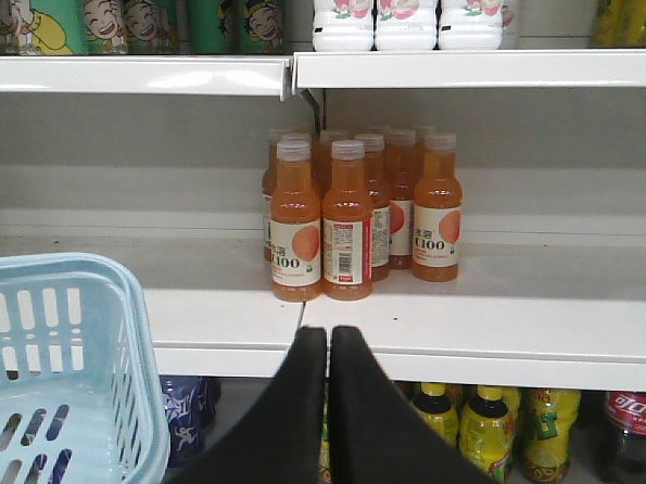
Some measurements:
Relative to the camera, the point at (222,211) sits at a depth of 0.893 m.
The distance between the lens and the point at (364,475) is 0.065 m.
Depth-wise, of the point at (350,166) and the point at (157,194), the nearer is the point at (350,166).
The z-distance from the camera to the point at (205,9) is 0.731 m.
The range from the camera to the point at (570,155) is 0.819 m.
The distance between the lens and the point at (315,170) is 0.682 m.
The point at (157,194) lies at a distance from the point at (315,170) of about 0.340 m.
